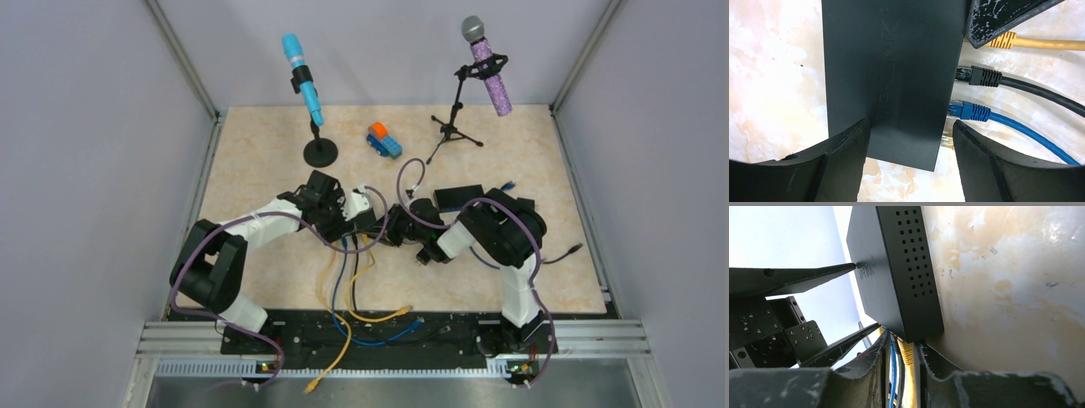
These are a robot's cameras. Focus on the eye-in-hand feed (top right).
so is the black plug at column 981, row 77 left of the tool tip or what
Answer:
No.
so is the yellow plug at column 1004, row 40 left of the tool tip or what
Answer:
No.
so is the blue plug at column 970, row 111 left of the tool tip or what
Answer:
No.
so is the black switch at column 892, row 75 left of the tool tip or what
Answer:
Yes.
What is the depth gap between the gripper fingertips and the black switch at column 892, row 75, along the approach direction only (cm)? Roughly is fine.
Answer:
~2 centimetres.
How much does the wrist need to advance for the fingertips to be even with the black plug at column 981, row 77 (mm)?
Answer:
~17 millimetres.
